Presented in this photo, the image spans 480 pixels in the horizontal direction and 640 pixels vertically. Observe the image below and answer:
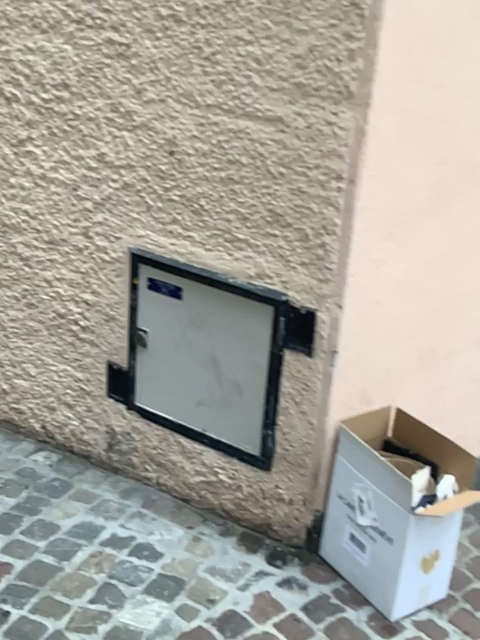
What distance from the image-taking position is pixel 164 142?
7.96 ft

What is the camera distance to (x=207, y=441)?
8.72ft

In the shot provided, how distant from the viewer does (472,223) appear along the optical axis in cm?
235

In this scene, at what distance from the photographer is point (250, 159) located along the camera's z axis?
229 cm

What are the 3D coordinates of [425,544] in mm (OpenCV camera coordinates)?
(456, 551, 2225)

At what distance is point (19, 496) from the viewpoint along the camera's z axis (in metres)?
2.78

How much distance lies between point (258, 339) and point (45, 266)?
0.80 m

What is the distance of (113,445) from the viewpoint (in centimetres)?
290

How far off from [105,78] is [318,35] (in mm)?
673

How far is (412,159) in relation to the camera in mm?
2220

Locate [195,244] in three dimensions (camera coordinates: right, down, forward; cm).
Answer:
(-12, -21, 247)

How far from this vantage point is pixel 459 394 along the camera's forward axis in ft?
8.45

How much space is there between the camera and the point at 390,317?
244 centimetres

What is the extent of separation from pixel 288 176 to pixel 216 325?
495mm

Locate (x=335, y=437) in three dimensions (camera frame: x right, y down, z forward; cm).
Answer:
(26, 32, 244)
